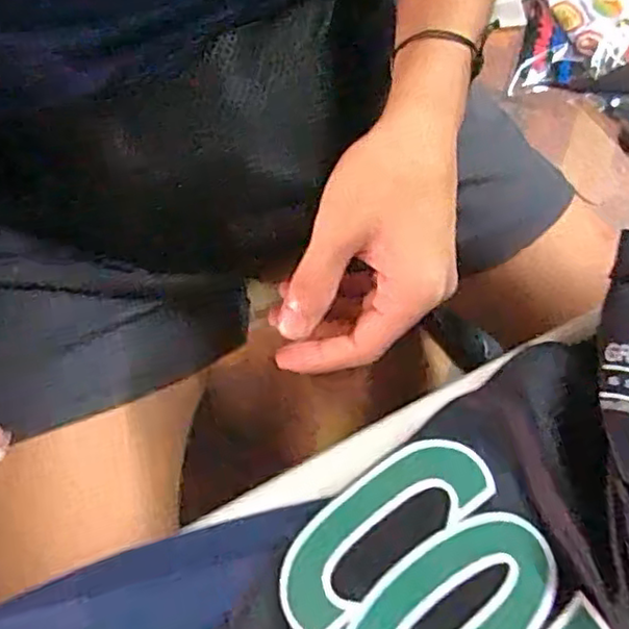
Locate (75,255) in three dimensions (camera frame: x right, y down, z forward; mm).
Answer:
(-147, -39, 442)

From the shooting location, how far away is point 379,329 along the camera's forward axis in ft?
1.114

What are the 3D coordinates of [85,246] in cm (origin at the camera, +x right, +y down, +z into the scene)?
(-14.1, -4.4, 44.1)

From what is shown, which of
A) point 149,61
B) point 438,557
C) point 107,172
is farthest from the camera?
point 107,172

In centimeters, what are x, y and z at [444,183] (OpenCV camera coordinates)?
(6.5, -6.5, 32.9)

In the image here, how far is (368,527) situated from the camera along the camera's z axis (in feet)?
0.915

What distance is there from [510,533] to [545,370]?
0.067 metres

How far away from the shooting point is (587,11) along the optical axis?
1011 millimetres

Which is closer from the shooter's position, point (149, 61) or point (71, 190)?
point (149, 61)

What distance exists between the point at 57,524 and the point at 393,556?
0.264m

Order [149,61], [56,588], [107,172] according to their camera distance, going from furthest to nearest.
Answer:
[107,172]
[149,61]
[56,588]

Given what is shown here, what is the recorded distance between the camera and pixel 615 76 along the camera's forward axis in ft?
3.259

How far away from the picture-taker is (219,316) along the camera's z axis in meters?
0.508

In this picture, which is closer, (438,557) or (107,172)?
(438,557)

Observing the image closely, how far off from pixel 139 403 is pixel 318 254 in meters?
0.186

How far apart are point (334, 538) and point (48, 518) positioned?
0.811ft

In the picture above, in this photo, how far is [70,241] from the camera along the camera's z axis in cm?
43.9

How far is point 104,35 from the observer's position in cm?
37.1

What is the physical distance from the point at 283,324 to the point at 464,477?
11.8 cm

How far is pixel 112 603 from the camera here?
0.291 metres

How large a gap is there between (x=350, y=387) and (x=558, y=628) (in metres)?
0.673

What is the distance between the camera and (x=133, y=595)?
28.9 cm

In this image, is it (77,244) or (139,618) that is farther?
(77,244)
